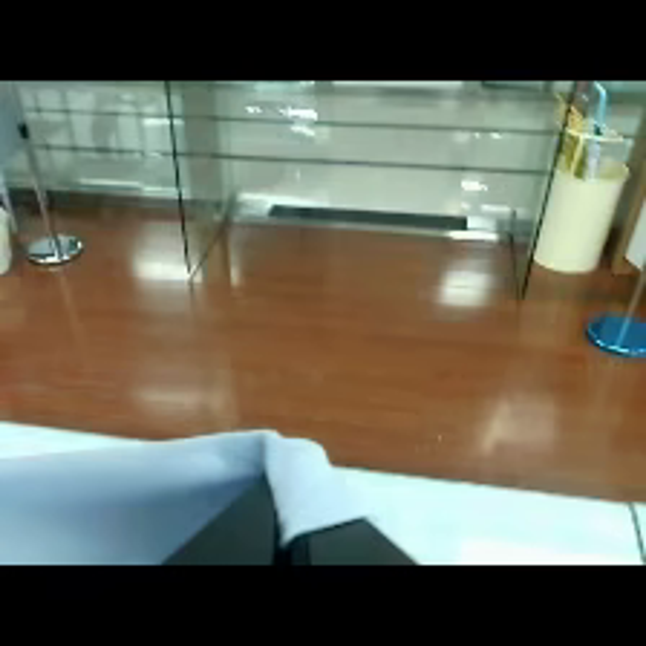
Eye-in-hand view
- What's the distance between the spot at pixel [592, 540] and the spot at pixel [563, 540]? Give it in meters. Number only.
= 0.036
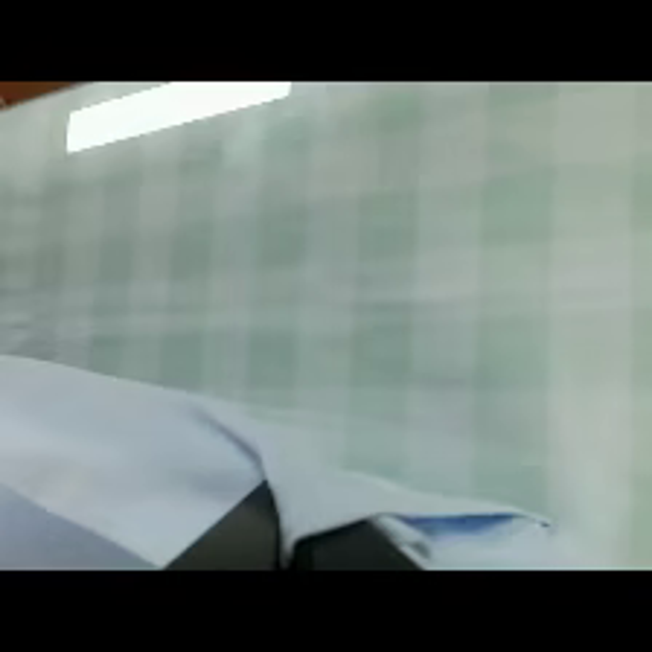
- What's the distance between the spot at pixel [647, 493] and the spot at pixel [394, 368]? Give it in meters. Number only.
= 0.150
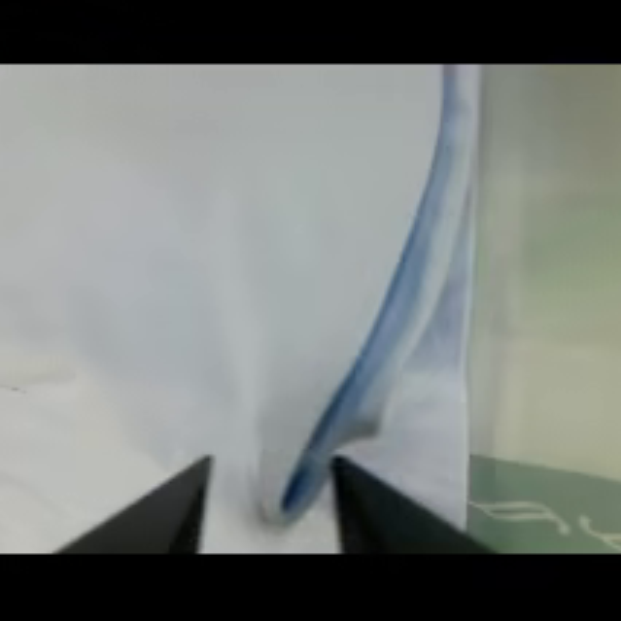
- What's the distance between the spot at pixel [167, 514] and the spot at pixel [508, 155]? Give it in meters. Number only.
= 0.126
